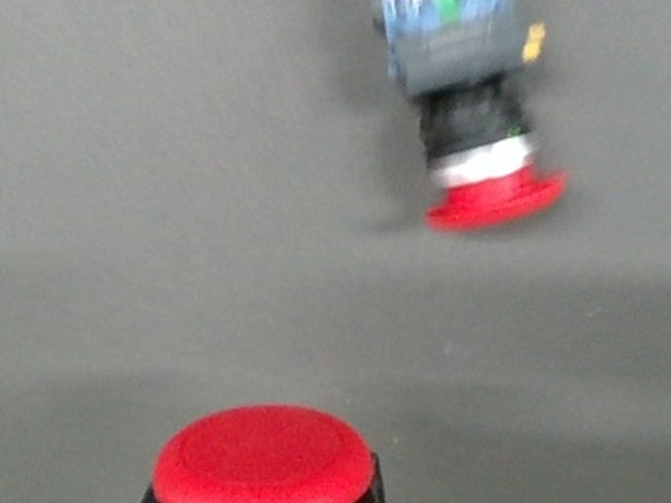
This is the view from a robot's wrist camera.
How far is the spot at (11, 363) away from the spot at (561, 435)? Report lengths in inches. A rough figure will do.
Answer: approx. 7 inches
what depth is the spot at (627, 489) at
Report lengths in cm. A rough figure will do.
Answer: approx. 26 centimetres
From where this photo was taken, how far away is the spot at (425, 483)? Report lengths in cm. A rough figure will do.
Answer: approx. 26 centimetres
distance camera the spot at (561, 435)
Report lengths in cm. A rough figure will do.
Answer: approx. 25 centimetres
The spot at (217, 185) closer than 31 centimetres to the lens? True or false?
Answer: true
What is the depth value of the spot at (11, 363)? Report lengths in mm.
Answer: approx. 251 millimetres
